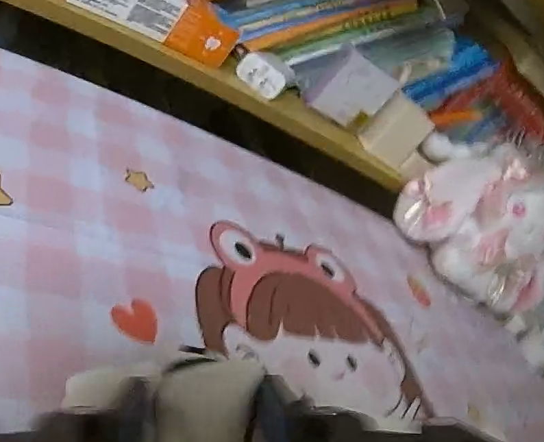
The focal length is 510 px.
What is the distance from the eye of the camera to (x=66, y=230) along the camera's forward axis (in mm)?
236

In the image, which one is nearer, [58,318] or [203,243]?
[58,318]

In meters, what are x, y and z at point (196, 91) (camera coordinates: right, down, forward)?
(-0.063, -0.113, 0.433)

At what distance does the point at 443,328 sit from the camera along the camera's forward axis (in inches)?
18.36

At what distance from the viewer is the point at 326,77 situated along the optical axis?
503 millimetres

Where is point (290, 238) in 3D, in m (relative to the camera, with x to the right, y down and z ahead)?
(0.014, 0.013, 0.381)

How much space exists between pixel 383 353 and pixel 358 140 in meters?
0.28

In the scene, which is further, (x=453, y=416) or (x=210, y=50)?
(x=210, y=50)

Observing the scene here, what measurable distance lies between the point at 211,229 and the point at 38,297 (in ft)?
0.45

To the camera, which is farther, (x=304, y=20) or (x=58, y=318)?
(x=304, y=20)

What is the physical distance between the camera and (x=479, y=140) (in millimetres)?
626

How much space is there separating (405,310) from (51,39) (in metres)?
0.38

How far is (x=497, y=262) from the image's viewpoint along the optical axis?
0.54m

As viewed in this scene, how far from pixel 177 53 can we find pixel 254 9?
0.355 feet

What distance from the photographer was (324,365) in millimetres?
297

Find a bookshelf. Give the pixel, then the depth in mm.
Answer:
[137,39], 366 mm

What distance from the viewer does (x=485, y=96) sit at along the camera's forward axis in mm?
600

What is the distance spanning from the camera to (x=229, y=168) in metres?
0.40
